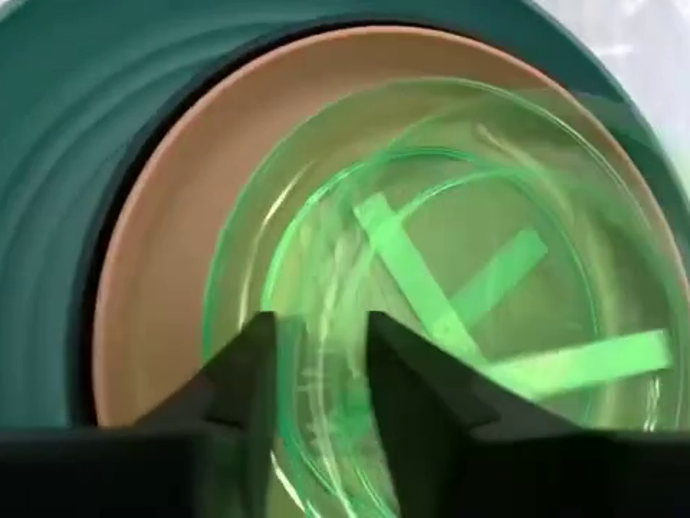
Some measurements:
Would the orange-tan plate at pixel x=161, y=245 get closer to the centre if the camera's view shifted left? yes
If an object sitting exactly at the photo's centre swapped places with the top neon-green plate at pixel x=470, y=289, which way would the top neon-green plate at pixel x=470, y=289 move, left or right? left
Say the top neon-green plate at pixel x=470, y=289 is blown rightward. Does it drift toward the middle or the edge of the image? the edge
